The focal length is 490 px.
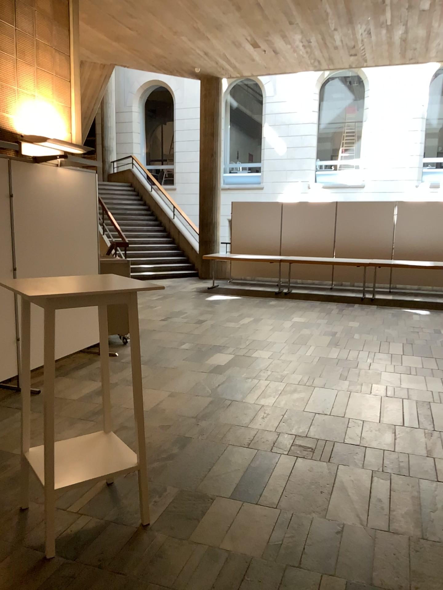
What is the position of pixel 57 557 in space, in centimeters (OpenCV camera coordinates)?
(-72, 118, 216)

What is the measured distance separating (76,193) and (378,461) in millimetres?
3620

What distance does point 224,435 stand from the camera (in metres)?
3.42

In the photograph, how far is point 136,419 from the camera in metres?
2.61

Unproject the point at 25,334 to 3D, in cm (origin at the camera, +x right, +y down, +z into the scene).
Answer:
(-116, 27, 292)

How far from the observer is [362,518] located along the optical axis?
247cm

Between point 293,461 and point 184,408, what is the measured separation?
1.10 meters

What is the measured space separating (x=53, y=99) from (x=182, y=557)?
14.1 feet

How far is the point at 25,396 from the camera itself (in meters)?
2.59

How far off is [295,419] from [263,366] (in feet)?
3.98

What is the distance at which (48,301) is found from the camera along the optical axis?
7.04ft

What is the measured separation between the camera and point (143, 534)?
2.31m

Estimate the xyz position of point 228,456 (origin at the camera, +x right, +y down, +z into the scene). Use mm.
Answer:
(50, 1066, 3121)

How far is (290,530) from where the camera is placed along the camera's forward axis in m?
2.37

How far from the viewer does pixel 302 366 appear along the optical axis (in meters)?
4.92

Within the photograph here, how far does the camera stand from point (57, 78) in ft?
16.0

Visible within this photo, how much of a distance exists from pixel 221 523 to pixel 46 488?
855 mm

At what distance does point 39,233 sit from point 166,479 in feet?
8.31
